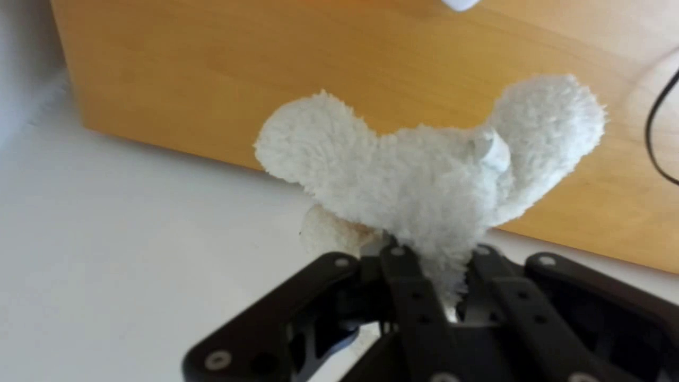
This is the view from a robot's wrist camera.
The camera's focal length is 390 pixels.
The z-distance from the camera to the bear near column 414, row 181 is 12.8 cm.
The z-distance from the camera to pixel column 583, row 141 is 13.0 cm.
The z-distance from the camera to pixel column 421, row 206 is 12.7 cm.
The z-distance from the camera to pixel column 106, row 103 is 35.2 cm.
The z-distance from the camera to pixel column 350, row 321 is 12.3 cm.
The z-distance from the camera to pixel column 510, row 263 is 12.2 cm.
